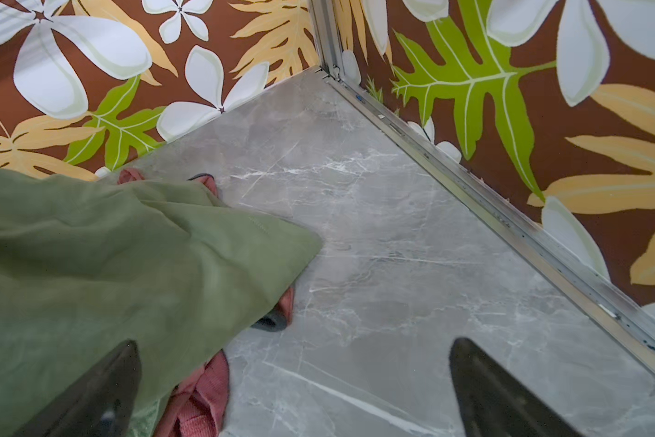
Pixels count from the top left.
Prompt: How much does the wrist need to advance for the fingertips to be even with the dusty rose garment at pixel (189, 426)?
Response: 70 millimetres.

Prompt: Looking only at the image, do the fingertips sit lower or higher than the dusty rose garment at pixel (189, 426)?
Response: Higher.

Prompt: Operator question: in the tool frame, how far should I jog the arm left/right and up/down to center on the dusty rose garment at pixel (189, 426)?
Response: Left: 76 millimetres; down: 173 millimetres.

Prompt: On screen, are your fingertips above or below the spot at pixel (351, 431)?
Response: Above.

